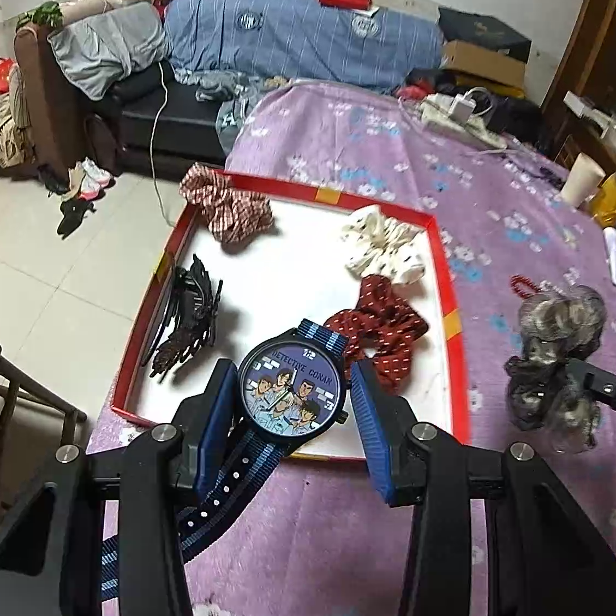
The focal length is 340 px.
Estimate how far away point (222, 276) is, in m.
0.295
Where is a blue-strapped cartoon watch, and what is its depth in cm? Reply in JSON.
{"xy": [292, 396], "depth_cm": 10.7}
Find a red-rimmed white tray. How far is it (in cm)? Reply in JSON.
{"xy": [454, 321], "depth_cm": 27.9}
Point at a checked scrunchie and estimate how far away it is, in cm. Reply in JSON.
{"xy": [227, 207], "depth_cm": 29.8}
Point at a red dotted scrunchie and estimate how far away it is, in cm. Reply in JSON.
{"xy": [378, 329], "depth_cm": 24.7}
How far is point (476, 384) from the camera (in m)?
0.271
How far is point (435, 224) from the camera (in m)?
0.347
